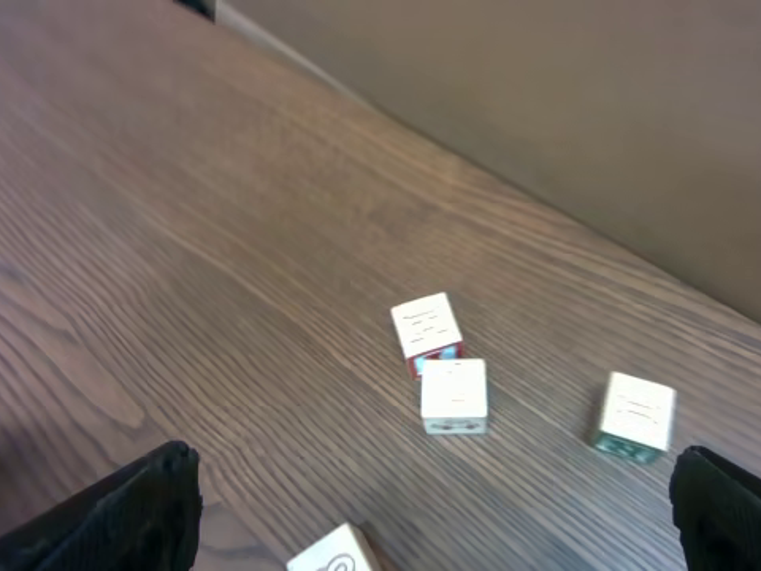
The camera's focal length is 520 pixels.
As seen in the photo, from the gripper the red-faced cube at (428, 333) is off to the left.
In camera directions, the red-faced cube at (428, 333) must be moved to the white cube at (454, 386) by 13 millimeters right, 23 millimeters down and 16 millimeters back.
